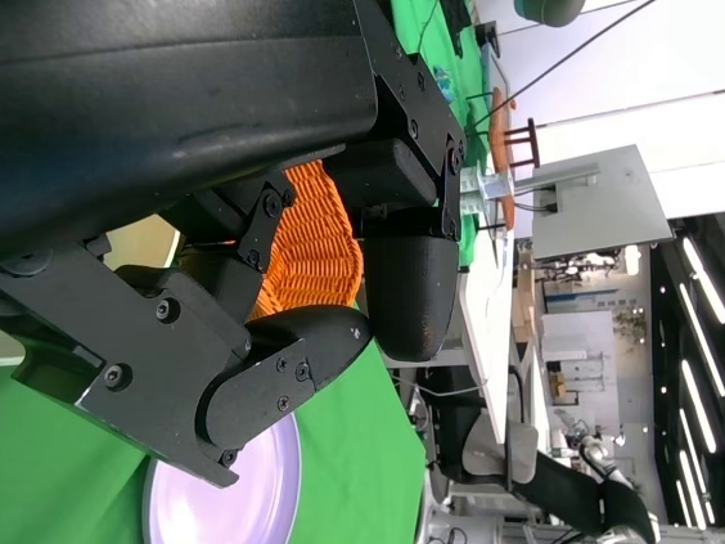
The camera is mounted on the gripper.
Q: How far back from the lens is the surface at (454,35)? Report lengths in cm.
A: Its depth is about 125.7 cm.
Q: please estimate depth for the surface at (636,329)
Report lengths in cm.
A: 601.0 cm.
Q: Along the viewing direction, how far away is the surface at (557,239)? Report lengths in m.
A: Estimated at 1.421 m.
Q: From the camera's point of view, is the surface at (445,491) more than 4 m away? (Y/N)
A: N
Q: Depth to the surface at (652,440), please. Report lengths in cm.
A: It's 591.0 cm away.
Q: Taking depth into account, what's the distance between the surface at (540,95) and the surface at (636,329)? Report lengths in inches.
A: Straight line: 196.9 in.
